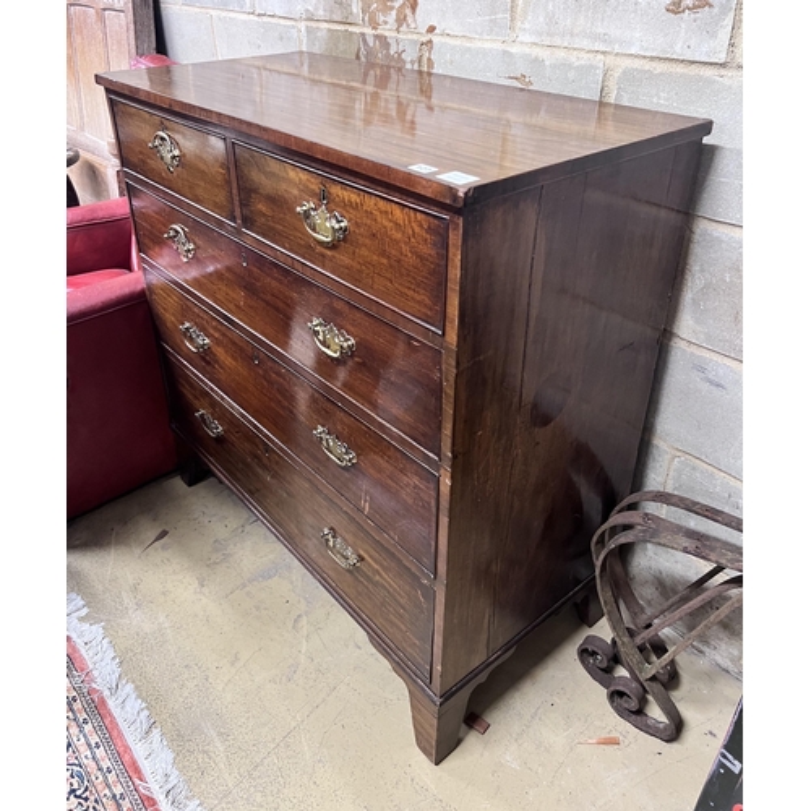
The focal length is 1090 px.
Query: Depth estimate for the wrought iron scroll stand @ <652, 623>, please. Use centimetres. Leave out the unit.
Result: 191
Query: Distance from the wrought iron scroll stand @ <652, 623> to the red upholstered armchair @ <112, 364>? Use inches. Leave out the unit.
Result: 48
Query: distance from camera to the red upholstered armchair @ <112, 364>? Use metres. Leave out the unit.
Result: 2.30
